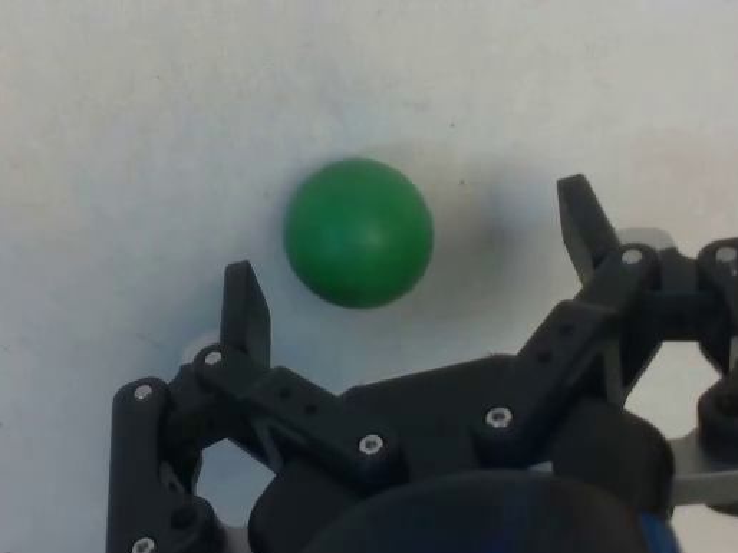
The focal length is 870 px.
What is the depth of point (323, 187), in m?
0.24
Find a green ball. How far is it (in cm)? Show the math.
Pixel: (359, 236)
Endpoints: (305, 180), (411, 286)
Size in the image = √((411 - 305)² + (286 - 180)²) = 150 px
Physical size ≈ 4.3 cm
Distance from the camera = focal length · physical size / size in the image = 870 · 4.3 / 150 = 24.9 cm
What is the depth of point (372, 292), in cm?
24.9
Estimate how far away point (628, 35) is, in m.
0.24
